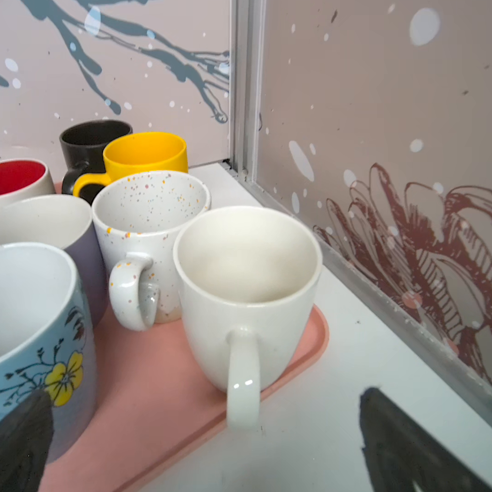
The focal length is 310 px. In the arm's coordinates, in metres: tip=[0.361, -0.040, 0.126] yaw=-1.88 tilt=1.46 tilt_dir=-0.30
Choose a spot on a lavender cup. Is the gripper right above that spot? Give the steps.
Lavender cup: pixel (87, 262)
Spot straight below the gripper: below the picture
Gap right in the picture ≈ -0.085 m
Gap up in the picture ≈ 0.123 m
Picture right, in the arm's axes = (cos(yaw), sin(yaw)) = (cos(-1.88), sin(-1.88)) = (-0.304, -0.953)
Picture up, in the arm's axes = (-sin(yaw), cos(yaw)) = (0.953, -0.304)
Move = gap right · picture right + gap up · picture up = -0.085 · (-0.304, -0.953) + 0.123 · (0.953, -0.304) = (0.143, 0.044) m
Target = tip + move = (0.361, -0.040) + (0.143, 0.044) = (0.504, 0.004) m
Length of the move = √(0.143² + 0.044²) = 0.150 m
Lined up (within 0.02 m)? 0.150 ≥ 0.02, so no
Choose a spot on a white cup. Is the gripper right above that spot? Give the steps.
White cup: pixel (149, 223)
Spot straight below the gripper: below the picture
Gap right in the picture ≈ -0.051 m
Gap up in the picture ≈ 0.190 m
Picture right, in the arm's axes = (cos(yaw), sin(yaw)) = (cos(-1.88), sin(-1.88)) = (-0.304, -0.953)
Picture up, in the arm's axes = (-sin(yaw), cos(yaw)) = (0.953, -0.304)
Move = gap right · picture right + gap up · picture up = -0.051 · (-0.304, -0.953) + 0.190 · (0.953, -0.304) = (0.197, -0.009) m
Target = tip + move = (0.361, -0.040) + (0.197, -0.009) = (0.558, -0.049) m
Length of the move = √(0.197² + (-0.009)²) = 0.197 m
Lined up (within 0.02 m)? 0.197 ≥ 0.02, so no
